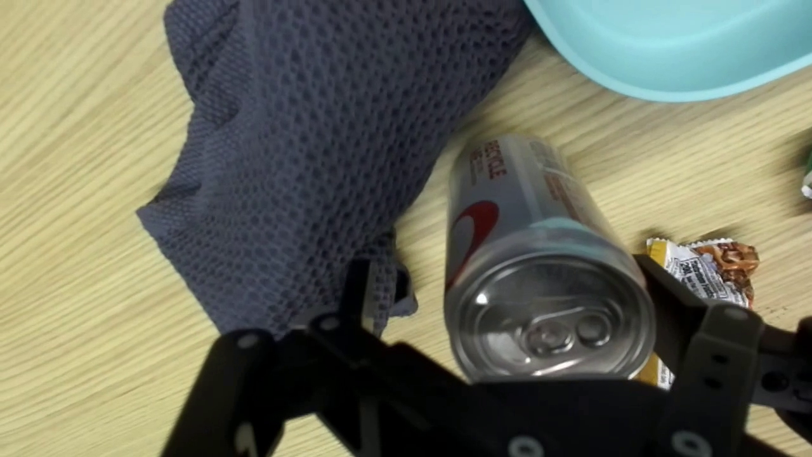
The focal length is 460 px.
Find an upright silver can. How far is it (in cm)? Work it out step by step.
Location: (526, 197)
Edge pixels: (445, 259), (631, 255)
Span in pixels = √((631 − 445)² + (259 − 255)²) = 186 px
Real span ≈ 5.2 cm
Depth = focal length × real span ÷ span in pixels = 460 × 5.2 ÷ 186 = 12.9 cm
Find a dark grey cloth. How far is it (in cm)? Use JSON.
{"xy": [304, 139], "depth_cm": 15.1}
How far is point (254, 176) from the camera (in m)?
0.164
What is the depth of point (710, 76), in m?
0.168
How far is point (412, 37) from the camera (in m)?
0.157
